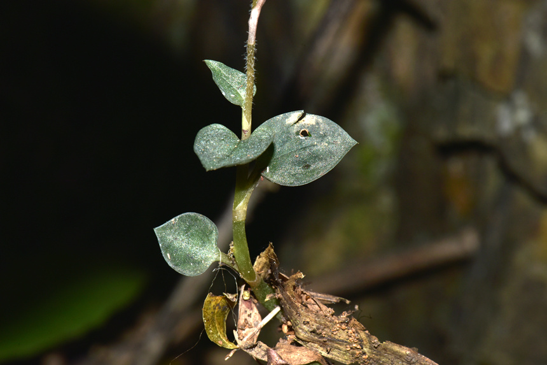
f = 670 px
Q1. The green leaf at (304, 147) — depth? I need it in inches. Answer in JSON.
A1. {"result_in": 6.3}

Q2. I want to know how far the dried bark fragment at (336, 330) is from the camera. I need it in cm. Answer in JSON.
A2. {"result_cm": 17.1}

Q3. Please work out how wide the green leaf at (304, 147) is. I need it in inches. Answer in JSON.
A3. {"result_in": 0.7}

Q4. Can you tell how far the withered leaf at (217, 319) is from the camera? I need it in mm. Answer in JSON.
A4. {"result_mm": 168}

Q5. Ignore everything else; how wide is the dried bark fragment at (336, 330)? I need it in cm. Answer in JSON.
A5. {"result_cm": 1.3}

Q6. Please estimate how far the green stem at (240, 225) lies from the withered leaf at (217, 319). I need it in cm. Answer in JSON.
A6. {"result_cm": 3.0}

